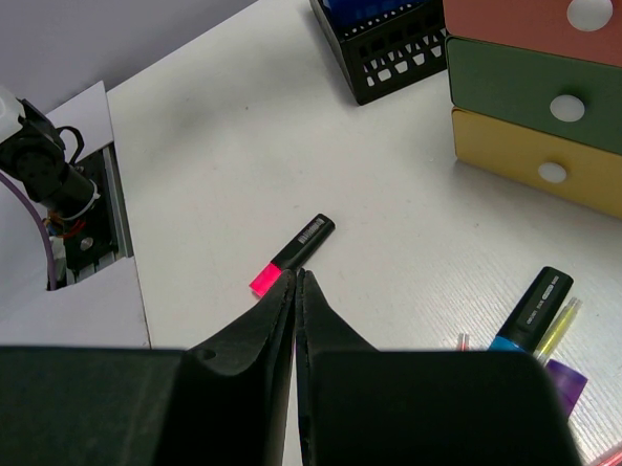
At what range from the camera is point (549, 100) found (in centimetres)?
28.5

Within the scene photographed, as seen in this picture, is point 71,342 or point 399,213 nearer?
point 399,213

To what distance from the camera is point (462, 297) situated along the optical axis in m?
0.348

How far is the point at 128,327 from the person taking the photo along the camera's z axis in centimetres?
44.7

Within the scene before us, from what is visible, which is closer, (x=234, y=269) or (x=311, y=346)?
(x=311, y=346)

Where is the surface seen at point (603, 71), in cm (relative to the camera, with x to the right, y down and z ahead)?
(17.6, -9.7, 24.3)

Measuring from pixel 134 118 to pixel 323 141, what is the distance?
348mm

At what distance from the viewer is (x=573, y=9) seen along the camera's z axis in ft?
0.721

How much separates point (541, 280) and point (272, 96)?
0.410 m

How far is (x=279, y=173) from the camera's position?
0.493 metres

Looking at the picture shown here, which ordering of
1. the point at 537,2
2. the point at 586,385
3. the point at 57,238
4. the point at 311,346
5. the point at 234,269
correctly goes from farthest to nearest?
the point at 57,238, the point at 234,269, the point at 586,385, the point at 537,2, the point at 311,346

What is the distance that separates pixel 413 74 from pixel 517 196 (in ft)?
0.654

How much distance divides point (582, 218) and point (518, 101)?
0.125 m

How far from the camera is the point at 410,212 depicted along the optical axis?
0.407 m

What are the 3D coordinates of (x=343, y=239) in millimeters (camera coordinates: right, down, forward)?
(33, 6, 417)

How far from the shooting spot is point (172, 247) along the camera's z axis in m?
0.489

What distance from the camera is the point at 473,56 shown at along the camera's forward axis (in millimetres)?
297

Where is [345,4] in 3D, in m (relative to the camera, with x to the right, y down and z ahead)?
(0.039, -0.255, 0.456)

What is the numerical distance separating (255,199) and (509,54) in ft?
0.983

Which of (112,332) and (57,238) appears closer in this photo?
(112,332)

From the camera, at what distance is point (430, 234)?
38.8cm

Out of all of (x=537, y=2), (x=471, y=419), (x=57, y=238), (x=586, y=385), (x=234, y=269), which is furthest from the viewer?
(x=57, y=238)

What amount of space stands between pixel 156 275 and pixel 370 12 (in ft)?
1.275
